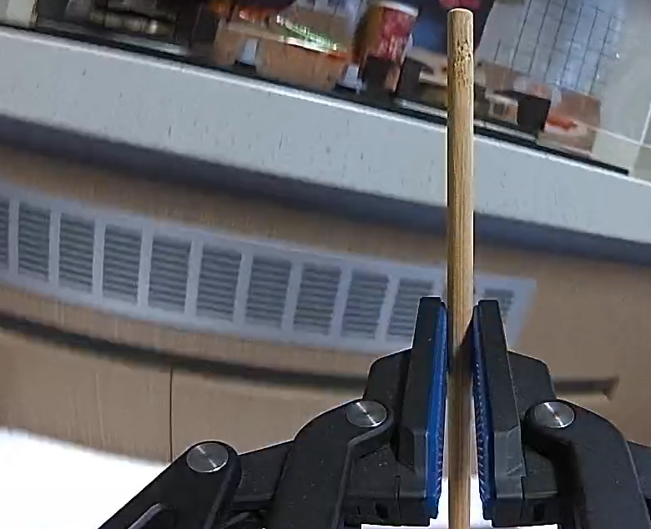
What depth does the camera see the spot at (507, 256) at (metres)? 0.400 m
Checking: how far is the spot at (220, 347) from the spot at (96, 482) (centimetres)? 17.3 cm
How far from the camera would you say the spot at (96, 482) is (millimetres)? 383 mm
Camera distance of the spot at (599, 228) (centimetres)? 37.5 cm
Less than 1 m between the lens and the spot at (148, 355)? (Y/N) Y
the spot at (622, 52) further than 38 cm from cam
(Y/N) Y
